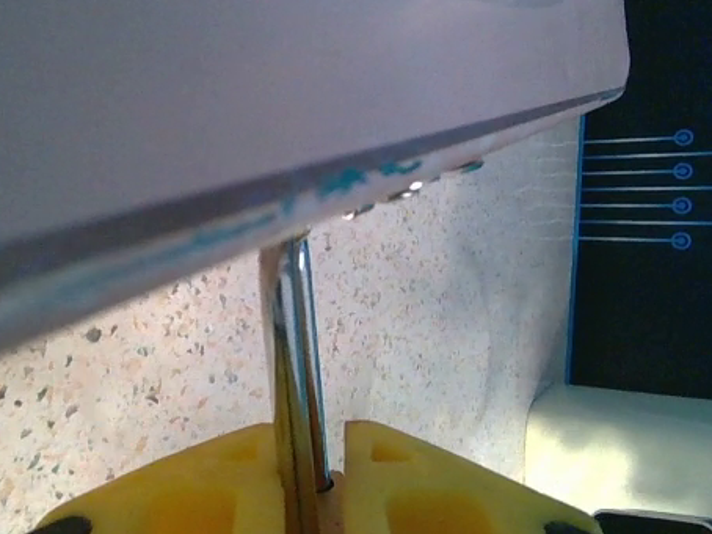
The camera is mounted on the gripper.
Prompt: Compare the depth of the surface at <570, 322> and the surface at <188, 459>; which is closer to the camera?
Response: the surface at <188, 459>

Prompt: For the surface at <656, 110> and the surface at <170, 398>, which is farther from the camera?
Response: the surface at <656, 110>

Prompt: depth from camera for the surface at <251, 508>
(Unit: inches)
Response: 2.6 inches

